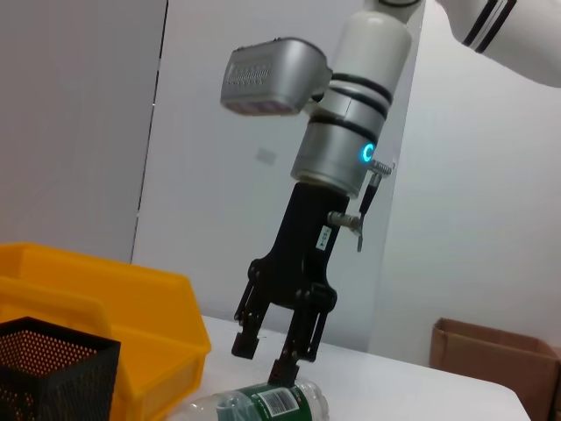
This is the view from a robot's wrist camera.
<question>depth check: the point at (x=140, y=73) vs the point at (x=422, y=161), which is farther
A. the point at (x=140, y=73)
B. the point at (x=422, y=161)</question>
<answer>B. the point at (x=422, y=161)</answer>
<question>Tell me how far into the scene the point at (x=466, y=155) sits, measured from the camera.
A. 2305.4 cm
B. 262.2 cm
C. 541.2 cm
D. 1117.0 cm</question>
<answer>B. 262.2 cm</answer>
<question>So how far away from us is the point at (x=387, y=299) in this picture?
A. 272.3 cm
B. 576.9 cm</question>
<answer>A. 272.3 cm</answer>
<question>please estimate depth for the point at (x=225, y=139)
A. 86.0 cm
B. 42.7 cm
C. 173.2 cm</question>
<answer>A. 86.0 cm</answer>
<question>I want to know how far the point at (x=248, y=203) is from the camera.
A. 163.7 cm
B. 44.8 cm
C. 85.7 cm</question>
<answer>C. 85.7 cm</answer>
<question>What distance is the point at (x=230, y=223) from the camera at?
A. 13.0 cm
B. 24.4 cm
C. 86.3 cm
D. 45.9 cm</question>
<answer>C. 86.3 cm</answer>
<question>Quick check: how far is the point at (x=230, y=223) from the point at (x=248, y=203)?
A. 7.3 cm
B. 4.4 cm
C. 12.1 cm</question>
<answer>B. 4.4 cm</answer>
